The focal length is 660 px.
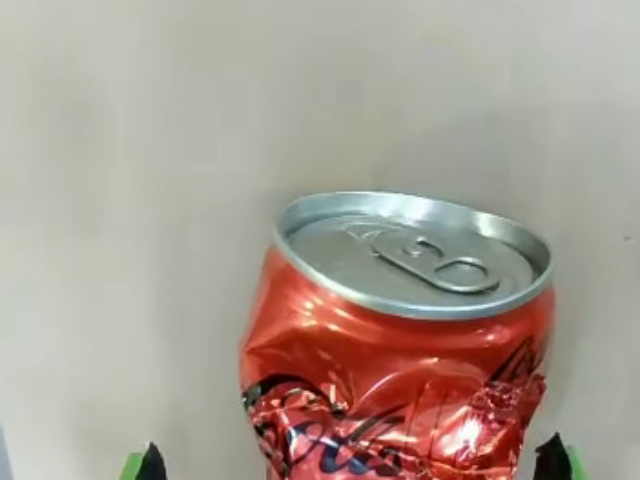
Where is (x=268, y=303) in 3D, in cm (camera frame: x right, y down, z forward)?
(-0.8, 1.0, 10.7)

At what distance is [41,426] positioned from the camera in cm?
17.4

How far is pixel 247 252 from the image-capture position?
14.8 centimetres

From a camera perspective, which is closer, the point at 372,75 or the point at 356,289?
the point at 356,289

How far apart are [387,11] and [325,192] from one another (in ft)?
0.13

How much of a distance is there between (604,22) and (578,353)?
7.4 cm

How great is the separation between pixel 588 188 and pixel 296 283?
6.9 cm

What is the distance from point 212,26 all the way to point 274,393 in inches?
2.97

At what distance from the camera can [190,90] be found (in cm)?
13.7

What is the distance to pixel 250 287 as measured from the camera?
0.494 ft

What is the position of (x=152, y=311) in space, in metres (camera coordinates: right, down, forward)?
(-0.041, 0.017, 0.157)

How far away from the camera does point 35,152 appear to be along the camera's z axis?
147 mm

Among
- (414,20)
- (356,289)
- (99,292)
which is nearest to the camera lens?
(356,289)

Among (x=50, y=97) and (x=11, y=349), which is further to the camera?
(x=11, y=349)

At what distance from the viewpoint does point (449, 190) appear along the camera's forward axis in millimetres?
136

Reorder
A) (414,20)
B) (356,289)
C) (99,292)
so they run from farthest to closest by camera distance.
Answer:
(99,292) → (414,20) → (356,289)

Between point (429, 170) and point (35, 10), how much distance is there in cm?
9.5

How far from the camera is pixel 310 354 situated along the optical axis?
102 mm

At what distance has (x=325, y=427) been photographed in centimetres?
10.5

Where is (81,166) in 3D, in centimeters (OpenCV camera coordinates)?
(-5.5, -1.8, 14.7)

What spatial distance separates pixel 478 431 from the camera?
102mm
